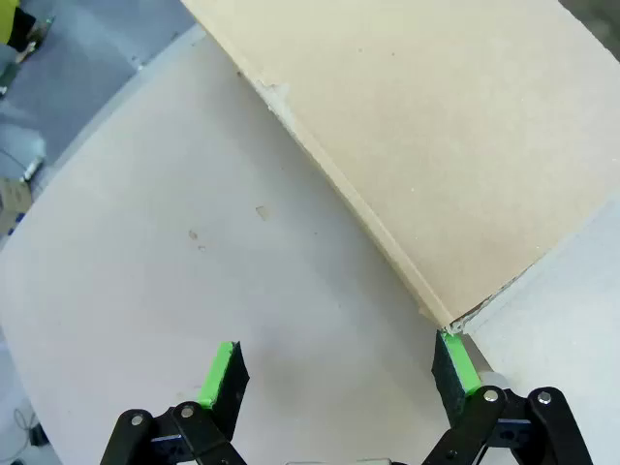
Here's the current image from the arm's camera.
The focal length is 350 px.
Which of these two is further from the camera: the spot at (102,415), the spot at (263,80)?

The spot at (102,415).

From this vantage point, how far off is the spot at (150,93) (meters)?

Roughly 0.298 m.

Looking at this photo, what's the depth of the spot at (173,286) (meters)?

Roughly 0.266 m.

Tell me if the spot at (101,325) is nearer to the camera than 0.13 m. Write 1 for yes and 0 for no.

0

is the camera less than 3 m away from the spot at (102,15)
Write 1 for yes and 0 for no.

1

